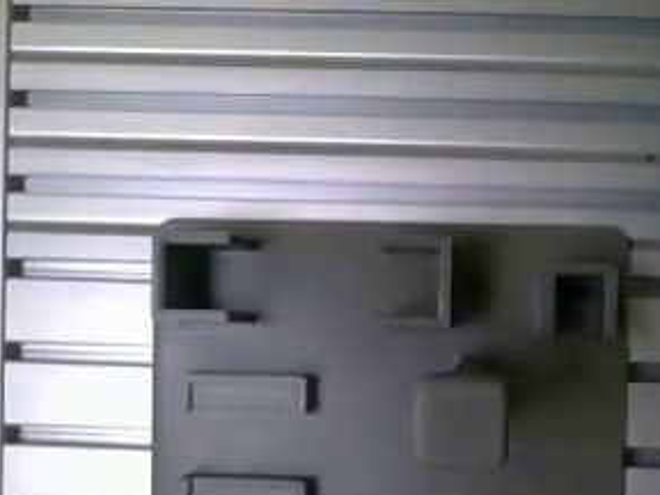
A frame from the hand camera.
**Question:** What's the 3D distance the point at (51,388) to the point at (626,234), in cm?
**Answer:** about 28.1 cm

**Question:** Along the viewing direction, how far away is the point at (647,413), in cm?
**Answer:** about 39.7 cm

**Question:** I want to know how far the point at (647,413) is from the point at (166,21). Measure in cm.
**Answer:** about 29.0 cm

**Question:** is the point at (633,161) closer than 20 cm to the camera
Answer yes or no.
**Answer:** no

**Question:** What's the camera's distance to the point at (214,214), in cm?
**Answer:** about 44.2 cm

